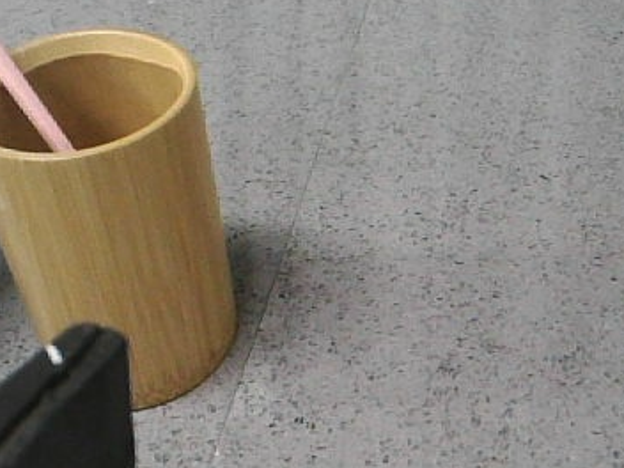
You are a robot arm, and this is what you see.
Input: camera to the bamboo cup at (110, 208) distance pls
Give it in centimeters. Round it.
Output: 30 centimeters
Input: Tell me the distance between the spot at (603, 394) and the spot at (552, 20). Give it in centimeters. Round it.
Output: 30 centimeters
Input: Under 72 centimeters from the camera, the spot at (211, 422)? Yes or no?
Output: yes
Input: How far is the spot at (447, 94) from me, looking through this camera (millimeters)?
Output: 513 millimeters
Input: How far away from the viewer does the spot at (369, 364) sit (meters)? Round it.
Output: 0.37 meters
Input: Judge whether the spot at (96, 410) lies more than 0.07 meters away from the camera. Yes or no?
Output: yes
